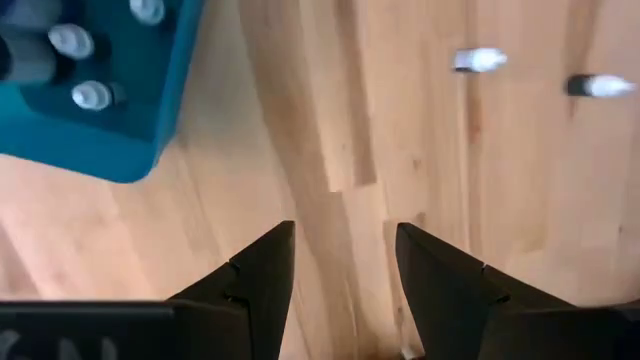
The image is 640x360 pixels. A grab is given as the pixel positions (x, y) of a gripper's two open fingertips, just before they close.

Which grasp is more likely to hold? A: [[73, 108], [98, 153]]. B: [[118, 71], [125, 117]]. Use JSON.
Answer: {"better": "B", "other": "misses"}

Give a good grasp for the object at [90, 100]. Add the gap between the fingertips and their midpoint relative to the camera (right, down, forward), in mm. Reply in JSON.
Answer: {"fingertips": [[104, 71], [119, 116]], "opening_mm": 32, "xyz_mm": [-153, -64, 233]}

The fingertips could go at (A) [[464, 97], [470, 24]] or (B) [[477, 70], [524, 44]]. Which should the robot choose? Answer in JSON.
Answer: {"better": "A", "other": "finger_hits_object"}

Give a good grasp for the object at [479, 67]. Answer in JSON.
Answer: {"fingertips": [[468, 85], [469, 37]]}

